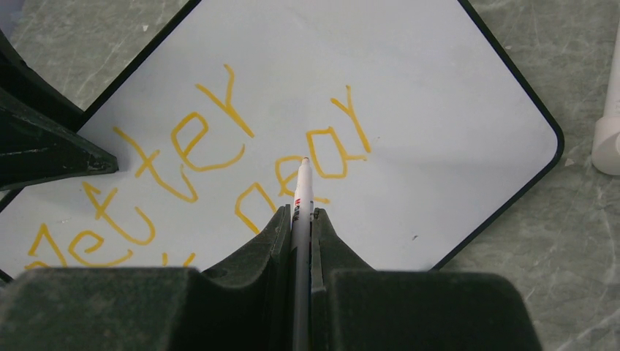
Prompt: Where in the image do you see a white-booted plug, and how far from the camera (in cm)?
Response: The camera can't see the white-booted plug from here.

Prompt: Could you check if the surface at 41,31 is closer to the camera than 100 centimetres?
Response: yes

Prompt: depth of the white marker at 301,183
No need to be exact. Use a full sentence.
Response: The camera is separated from the white marker at 301,183 by 17 centimetres.

